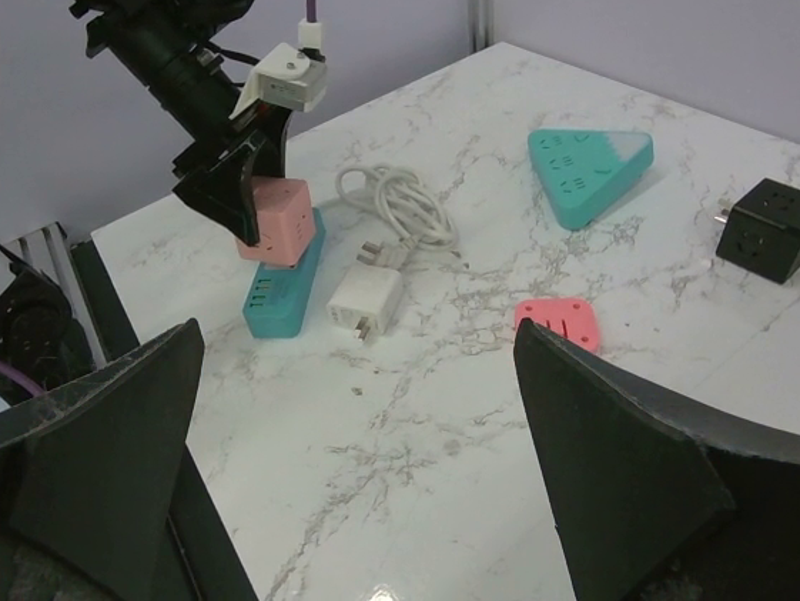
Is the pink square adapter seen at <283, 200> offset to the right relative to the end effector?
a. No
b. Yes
a

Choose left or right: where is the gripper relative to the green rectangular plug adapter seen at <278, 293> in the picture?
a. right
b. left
a

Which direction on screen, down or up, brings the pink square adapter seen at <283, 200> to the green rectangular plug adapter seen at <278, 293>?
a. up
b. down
b

